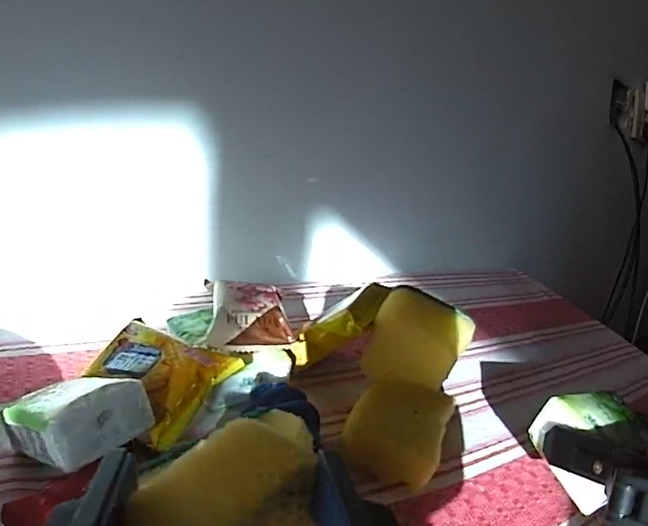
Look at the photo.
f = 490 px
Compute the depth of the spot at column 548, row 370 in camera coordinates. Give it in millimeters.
Depth: 353 millimeters.
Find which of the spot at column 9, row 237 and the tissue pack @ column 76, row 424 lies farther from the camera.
The more distant is the spot at column 9, row 237.
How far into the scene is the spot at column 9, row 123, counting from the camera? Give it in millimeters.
Close to 268 millimeters.
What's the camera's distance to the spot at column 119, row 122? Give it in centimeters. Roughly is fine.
I'd say 31 centimeters.
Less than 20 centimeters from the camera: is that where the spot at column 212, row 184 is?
no
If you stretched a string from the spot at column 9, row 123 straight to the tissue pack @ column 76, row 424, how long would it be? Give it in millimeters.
~226 millimeters
